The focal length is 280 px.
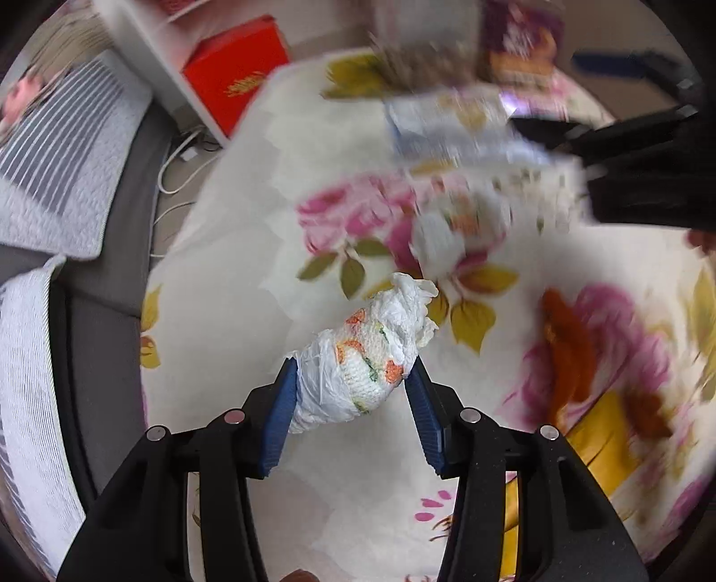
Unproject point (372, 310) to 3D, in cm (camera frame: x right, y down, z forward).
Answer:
(0.7, 0.6, 11.0)

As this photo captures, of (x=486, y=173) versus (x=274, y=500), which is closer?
(x=274, y=500)

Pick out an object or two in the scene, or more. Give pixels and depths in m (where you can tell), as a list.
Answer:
- floral tablecloth (269, 224): 0.200 m
- yellow packet (600, 434)
- crumpled white tissue wad (367, 354): 0.102 m

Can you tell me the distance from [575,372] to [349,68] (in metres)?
0.365

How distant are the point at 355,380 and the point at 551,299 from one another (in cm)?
12.6

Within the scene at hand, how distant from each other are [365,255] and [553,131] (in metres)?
0.131

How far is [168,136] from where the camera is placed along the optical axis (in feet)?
2.222

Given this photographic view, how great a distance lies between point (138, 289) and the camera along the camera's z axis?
0.464 meters

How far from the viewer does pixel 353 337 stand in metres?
0.106

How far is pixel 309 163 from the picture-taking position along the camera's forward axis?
0.732 feet

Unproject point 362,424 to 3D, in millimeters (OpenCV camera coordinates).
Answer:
(5, 72, 143)

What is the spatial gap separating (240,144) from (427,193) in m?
0.216

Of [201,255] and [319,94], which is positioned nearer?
[201,255]

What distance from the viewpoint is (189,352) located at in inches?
6.98

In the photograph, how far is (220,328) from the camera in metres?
0.178

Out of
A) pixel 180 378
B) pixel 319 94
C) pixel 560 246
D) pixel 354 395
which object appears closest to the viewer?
pixel 354 395

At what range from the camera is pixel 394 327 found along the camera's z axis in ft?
0.340

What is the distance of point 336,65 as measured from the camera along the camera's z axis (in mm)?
250
